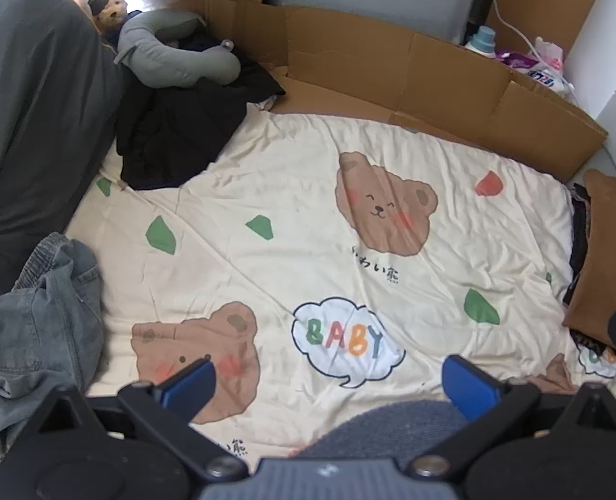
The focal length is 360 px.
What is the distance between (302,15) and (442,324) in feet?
2.252

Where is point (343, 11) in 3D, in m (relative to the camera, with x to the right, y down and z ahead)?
(0.066, -0.514, 0.629)

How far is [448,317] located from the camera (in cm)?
52.6

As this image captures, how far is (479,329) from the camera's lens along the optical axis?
514 mm

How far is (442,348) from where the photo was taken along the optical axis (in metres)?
0.498

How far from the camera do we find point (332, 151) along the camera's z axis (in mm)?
672

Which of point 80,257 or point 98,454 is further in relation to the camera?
point 80,257

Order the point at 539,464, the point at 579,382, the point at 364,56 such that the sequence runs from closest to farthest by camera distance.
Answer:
the point at 539,464
the point at 579,382
the point at 364,56

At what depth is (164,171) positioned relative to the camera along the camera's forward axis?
24.76 inches

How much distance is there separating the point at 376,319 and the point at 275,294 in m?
0.160

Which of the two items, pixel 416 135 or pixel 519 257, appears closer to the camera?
pixel 519 257

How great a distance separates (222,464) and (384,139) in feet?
2.338

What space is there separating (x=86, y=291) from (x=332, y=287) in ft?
1.360

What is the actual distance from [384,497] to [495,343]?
0.542 meters

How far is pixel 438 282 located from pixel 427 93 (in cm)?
42.0

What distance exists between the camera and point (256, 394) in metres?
0.480

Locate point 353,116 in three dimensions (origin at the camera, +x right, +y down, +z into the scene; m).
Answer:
(0.098, -0.301, 0.752)

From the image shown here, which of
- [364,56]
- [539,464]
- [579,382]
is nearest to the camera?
[539,464]

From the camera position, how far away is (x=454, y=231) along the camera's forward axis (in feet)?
1.959

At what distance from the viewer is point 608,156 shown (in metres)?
0.533

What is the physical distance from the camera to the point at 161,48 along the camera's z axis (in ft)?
1.864

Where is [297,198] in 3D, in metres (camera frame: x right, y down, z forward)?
(-0.019, -0.091, 0.627)
